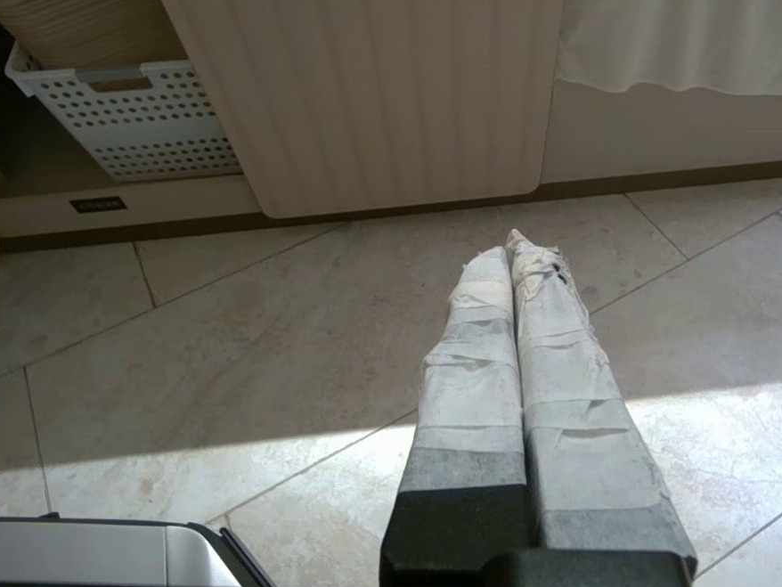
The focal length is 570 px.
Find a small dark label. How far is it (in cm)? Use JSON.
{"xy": [99, 204], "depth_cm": 80.7}
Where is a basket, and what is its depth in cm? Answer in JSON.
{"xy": [146, 128], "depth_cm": 77.1}
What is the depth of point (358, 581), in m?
0.630
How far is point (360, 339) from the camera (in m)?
0.785
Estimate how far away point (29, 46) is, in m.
0.680
